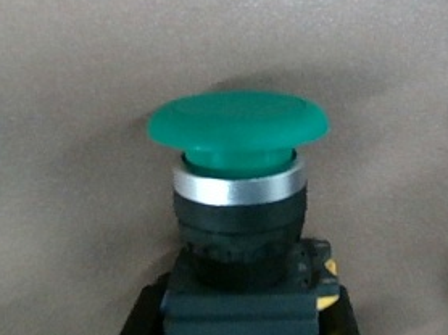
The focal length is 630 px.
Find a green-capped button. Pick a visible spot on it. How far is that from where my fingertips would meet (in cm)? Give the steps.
Where the fingertips would meet: at (244, 318), depth ≈ 16.4 cm
Green-capped button: at (237, 136), depth ≈ 12.1 cm
Ahead = object depth - fingertip depth = 12.1 - 16.4 = -4.3 cm
Right of the fingertips ≈ 0.1 cm
Down from the fingertips ≈ -5.1 cm
Distance = √(ahead² + right² + down²) = √((-4.3)² + 0.1² + (-5.1)²) = 6.7 cm
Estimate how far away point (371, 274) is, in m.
0.156
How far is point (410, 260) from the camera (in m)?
0.156
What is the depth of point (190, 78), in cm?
14.8
